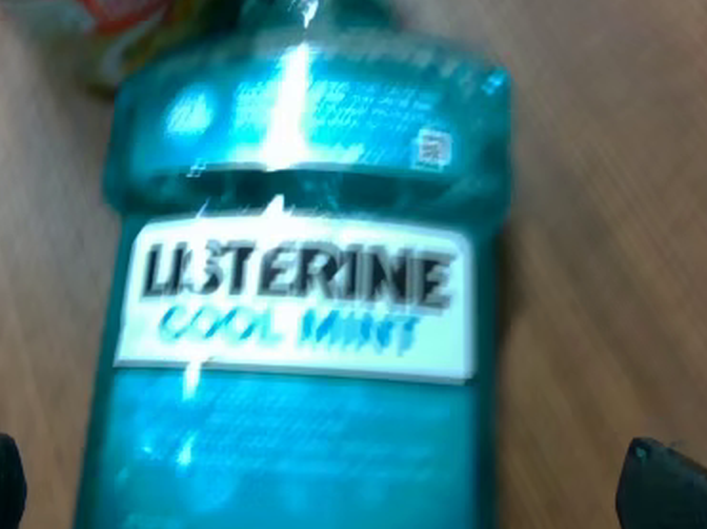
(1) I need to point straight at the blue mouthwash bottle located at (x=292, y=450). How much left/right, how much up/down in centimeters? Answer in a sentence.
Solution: Depth aside, aligning with the blue mouthwash bottle needs a move of 0.4 cm left and 0.6 cm up.
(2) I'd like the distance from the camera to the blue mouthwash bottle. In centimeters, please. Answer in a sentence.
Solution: From the viewpoint of this photo, the blue mouthwash bottle is 9.0 cm away.
